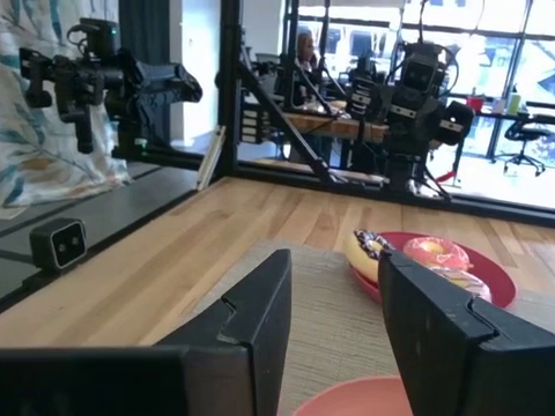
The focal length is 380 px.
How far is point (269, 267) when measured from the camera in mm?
92

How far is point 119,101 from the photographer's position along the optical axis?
81.5 centimetres

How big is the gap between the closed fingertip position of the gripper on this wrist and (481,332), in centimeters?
5.1

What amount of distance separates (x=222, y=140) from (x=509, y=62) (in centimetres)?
367.3

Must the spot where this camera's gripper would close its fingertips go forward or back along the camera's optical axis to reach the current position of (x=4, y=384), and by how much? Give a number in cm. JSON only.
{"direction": "back", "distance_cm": 7.3}

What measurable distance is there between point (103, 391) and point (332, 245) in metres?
0.52

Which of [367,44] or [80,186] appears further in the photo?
[367,44]

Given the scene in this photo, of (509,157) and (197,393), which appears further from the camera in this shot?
(509,157)

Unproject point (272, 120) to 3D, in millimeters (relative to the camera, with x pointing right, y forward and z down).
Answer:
(-9, 758, -175)

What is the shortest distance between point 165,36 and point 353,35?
1.79 metres

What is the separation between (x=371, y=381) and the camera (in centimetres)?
26.7

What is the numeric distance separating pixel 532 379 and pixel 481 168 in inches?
157.73

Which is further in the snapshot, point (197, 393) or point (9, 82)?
point (9, 82)

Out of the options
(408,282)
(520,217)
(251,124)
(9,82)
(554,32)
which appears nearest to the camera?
(408,282)

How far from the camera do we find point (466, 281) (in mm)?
404

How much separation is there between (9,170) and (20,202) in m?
0.20

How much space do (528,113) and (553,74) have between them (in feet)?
1.34

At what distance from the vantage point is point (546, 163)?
340.4 centimetres

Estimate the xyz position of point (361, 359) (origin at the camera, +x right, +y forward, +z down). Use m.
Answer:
(0.075, 0.329, 0.136)

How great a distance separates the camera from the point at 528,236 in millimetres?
616

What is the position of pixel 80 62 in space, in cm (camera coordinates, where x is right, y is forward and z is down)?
(-35.8, 71.1, -26.5)

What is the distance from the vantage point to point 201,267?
46.4cm

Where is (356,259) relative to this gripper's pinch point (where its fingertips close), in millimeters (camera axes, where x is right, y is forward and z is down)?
(75, 331, 42)

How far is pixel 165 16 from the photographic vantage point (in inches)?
142.90

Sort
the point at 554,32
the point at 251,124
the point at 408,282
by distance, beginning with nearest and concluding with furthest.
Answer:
the point at 408,282 → the point at 251,124 → the point at 554,32

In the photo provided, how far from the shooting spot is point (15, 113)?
7.413 feet

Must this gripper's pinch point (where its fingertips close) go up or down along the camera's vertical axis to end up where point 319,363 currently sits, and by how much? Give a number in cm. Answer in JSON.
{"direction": "down", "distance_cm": 11.6}
